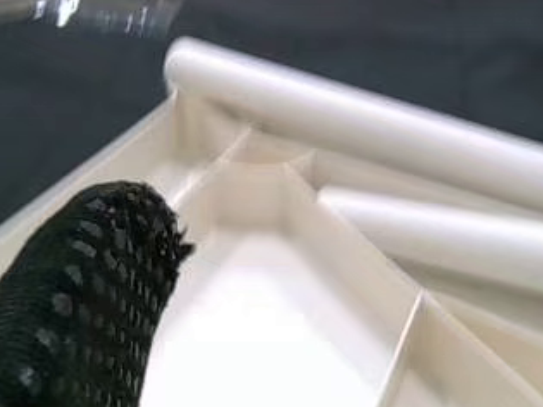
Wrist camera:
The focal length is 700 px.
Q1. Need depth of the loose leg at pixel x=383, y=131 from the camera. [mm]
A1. I'd say 327 millimeters.

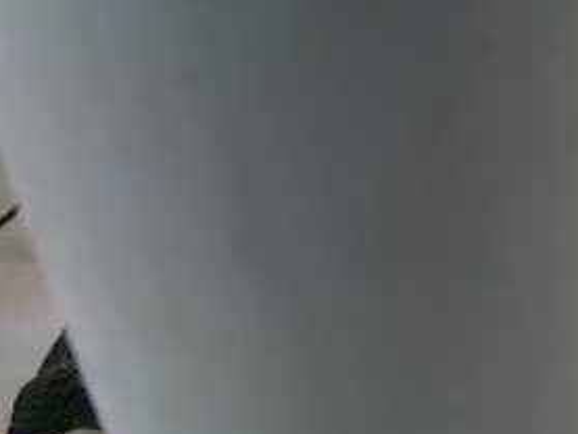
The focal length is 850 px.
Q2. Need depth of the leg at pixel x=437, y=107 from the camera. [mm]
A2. I'd say 58 millimeters.

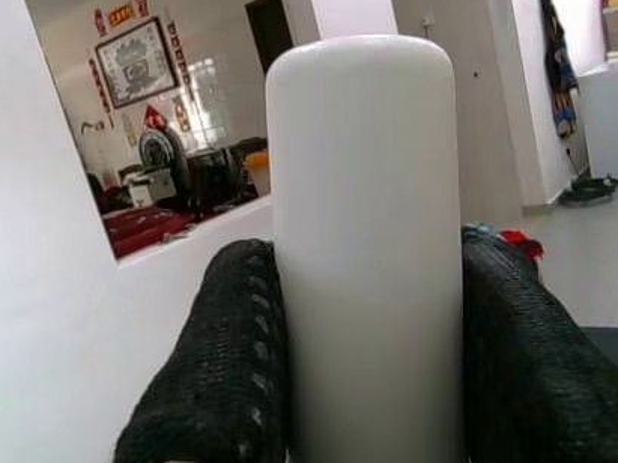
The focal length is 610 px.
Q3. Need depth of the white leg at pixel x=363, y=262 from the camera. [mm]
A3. I'd say 78 millimeters.

